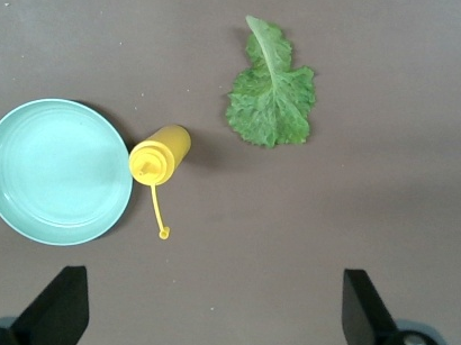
how far is the yellow squeeze bottle at column 156, row 157 in front of gripper along the direction its pointing 0.269 m.
Check whether the lettuce leaf at column 271, row 96 sits less than 0.21 m away from the jaw tips. Write 1 for yes and 0 for no. 0
Looking at this frame, should the TCP go left to align with the yellow squeeze bottle at column 156, row 157? Write 1 for yes and 0 for no. 1
